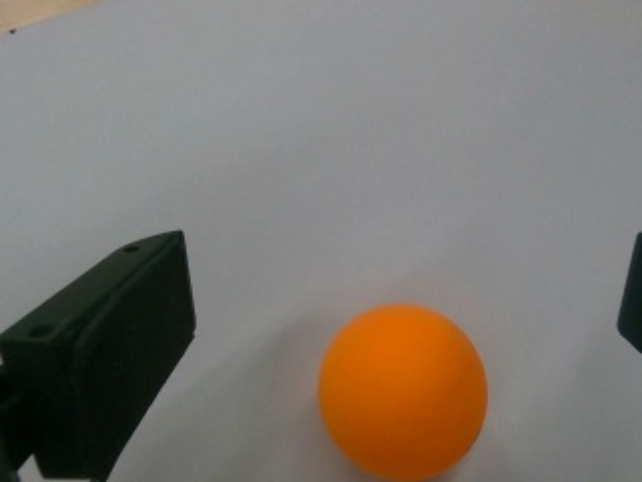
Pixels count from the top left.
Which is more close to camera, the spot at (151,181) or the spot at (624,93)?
The spot at (151,181) is closer to the camera.
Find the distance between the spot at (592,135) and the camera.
It's about 18.2 cm away.
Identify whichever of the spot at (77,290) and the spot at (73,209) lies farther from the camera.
The farther one is the spot at (73,209).
